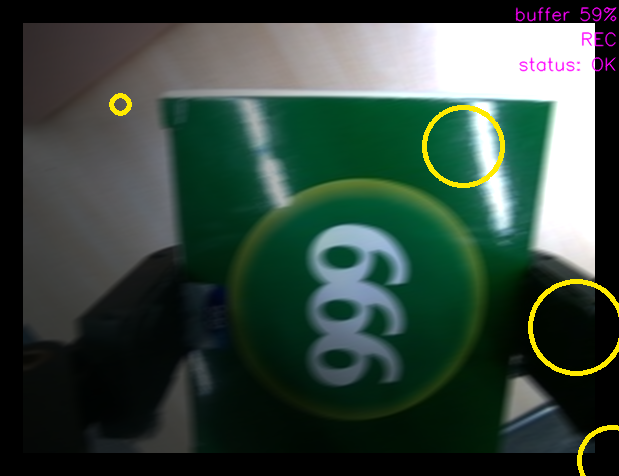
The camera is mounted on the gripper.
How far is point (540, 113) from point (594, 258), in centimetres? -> 17.9 centimetres
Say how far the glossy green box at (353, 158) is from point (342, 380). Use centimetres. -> 4.7 centimetres
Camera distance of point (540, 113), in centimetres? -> 7.1 centimetres
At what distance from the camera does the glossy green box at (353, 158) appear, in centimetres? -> 7.5 centimetres
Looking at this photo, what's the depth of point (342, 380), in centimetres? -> 8.4 centimetres
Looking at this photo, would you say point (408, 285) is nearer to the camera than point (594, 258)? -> yes
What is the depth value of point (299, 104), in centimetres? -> 7.2 centimetres
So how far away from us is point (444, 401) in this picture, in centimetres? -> 8.5 centimetres
